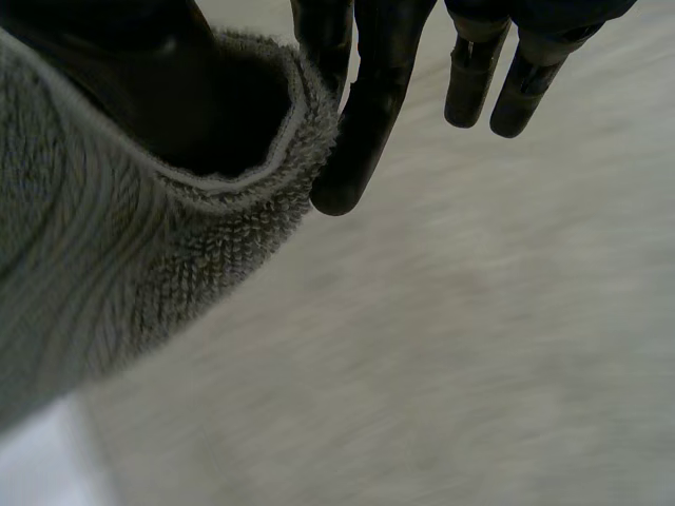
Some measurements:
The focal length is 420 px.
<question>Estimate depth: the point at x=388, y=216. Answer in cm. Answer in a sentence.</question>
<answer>The point at x=388, y=216 lies at roughly 59.2 centimeters from the camera.</answer>
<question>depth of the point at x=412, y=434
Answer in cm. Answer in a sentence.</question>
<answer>Relative to the camera, the point at x=412, y=434 sits at a depth of 54.2 centimeters.</answer>
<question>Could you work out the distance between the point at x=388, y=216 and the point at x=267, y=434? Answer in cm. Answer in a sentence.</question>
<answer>The point at x=388, y=216 and the point at x=267, y=434 sit about 34.1 centimeters from each other.</answer>
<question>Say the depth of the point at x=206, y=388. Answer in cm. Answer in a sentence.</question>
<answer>From where the picture was taken, the point at x=206, y=388 is about 56.9 centimeters away.</answer>
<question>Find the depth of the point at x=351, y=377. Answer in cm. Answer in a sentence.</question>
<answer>The range from the camera to the point at x=351, y=377 is 55.9 centimeters.</answer>
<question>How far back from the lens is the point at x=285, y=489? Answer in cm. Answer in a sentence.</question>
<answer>In this image, the depth of the point at x=285, y=489 is roughly 54.1 centimeters.</answer>
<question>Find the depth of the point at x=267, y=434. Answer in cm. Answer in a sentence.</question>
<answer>The point at x=267, y=434 lies at roughly 55.4 centimeters from the camera.</answer>
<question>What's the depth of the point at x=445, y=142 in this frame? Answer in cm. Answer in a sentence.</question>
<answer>The camera sees the point at x=445, y=142 at a depth of 60.6 centimeters.</answer>
